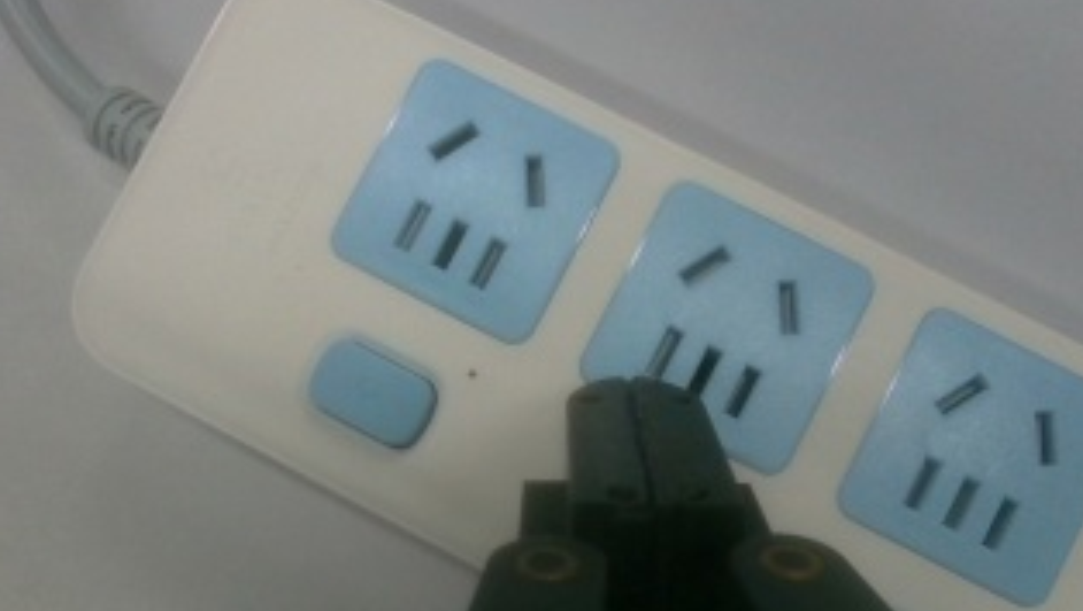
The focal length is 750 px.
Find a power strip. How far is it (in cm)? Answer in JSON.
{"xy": [350, 198], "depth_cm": 11.2}
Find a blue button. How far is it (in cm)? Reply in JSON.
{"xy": [370, 391], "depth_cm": 11.0}
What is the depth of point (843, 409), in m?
0.109
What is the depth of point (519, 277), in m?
0.111
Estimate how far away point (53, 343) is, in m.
0.142
